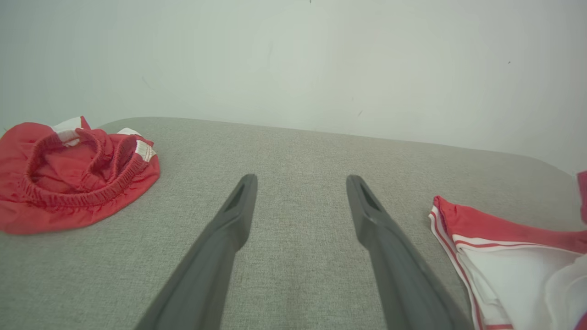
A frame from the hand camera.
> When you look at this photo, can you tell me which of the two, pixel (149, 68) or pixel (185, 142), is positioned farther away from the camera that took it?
Pixel (149, 68)
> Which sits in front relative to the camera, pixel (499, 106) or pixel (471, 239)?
Pixel (471, 239)
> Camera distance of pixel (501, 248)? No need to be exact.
8 inches
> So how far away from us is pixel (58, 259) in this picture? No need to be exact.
7 inches
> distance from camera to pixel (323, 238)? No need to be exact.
9 inches
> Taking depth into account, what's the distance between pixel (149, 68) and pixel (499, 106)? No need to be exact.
39 inches
